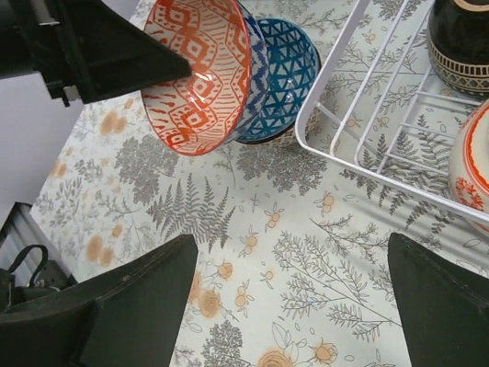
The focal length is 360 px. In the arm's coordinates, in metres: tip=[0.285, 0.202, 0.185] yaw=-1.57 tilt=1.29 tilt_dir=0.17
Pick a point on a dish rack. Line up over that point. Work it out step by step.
Dish rack: at (444, 104)
Going straight down, the gripper lands at: (406, 287)
Offset right in the image ≈ 0.051 m
Offset up in the image ≈ 0.149 m
Image right, in the arm's axes = (cos(yaw), sin(yaw)) = (cos(-1.57), sin(-1.57)) = (0.001, -1.000)
Image up, in the arm's axes = (-sin(yaw), cos(yaw)) = (1.000, 0.001)
Move = offset right × image right + offset up × image up = 0.051 × (0.001, -1.000) + 0.149 × (1.000, 0.001) = (0.149, -0.051) m
Goal = tip + move = (0.285, 0.202) + (0.149, -0.051) = (0.434, 0.151) m
Length of the move = √(0.149² + (-0.051)²) = 0.157 m
Lined up to begin with (within 0.02 m)? 0.157 ≥ 0.02, so no
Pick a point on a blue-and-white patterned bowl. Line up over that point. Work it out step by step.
Blue-and-white patterned bowl: at (295, 65)
Going straight down, the gripper lands at: (406, 287)
Offset right in the image ≈ -0.072 m
Offset up in the image ≈ 0.215 m
Image right, in the arm's axes = (cos(yaw), sin(yaw)) = (cos(-1.57), sin(-1.57)) = (0.001, -1.000)
Image up, in the arm's axes = (-sin(yaw), cos(yaw)) = (1.000, 0.001)
Move = offset right × image right + offset up × image up = -0.072 × (0.001, -1.000) + 0.215 × (1.000, 0.001) = (0.215, 0.072) m
Goal = tip + move = (0.285, 0.202) + (0.215, 0.072) = (0.500, 0.274) m
Length of the move = √(0.215² + 0.072²) = 0.227 m
Lined up to begin with (within 0.02 m)? 0.227 ≥ 0.02, so no
